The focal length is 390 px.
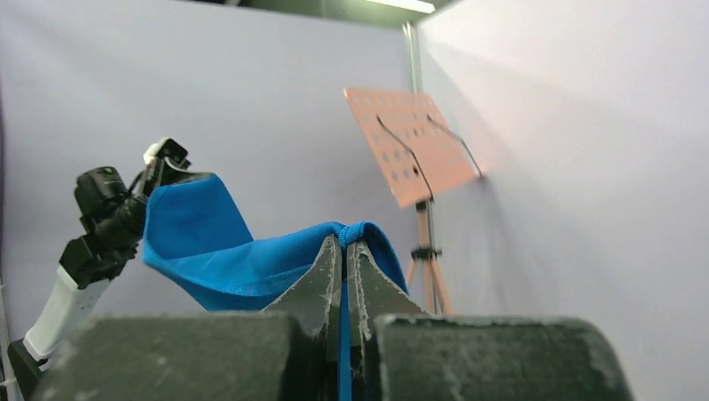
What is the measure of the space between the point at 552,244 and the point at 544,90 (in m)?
0.34

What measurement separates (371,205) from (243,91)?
1.510 ft

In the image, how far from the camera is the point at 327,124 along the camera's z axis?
1035mm

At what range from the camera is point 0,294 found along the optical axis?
66.6cm

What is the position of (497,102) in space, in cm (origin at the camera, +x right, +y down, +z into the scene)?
(35.4, -24.2, 95.3)

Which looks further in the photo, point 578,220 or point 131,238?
point 578,220

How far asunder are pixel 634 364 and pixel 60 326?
101.5cm

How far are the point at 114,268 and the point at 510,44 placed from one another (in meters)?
0.93

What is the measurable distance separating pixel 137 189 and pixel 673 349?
919 mm

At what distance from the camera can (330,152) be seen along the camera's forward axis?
1040mm

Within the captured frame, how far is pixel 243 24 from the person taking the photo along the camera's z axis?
92.1 cm

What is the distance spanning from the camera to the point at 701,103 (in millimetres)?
621

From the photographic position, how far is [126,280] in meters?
0.80

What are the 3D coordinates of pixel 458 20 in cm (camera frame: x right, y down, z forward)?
(28.0, -48.5, 103.4)

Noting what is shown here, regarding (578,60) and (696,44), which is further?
(578,60)

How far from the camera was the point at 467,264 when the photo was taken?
1091mm

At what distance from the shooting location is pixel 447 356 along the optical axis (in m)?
0.03

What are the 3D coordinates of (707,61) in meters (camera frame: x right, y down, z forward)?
(0.557, -0.219, 0.609)

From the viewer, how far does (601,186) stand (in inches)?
29.96

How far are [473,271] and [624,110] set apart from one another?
0.54 metres

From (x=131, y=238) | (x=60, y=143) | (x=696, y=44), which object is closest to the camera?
(x=131, y=238)

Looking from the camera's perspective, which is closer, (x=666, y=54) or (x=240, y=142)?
(x=666, y=54)

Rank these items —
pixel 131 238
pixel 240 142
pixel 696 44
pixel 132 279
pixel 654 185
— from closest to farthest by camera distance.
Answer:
pixel 131 238, pixel 696 44, pixel 654 185, pixel 132 279, pixel 240 142
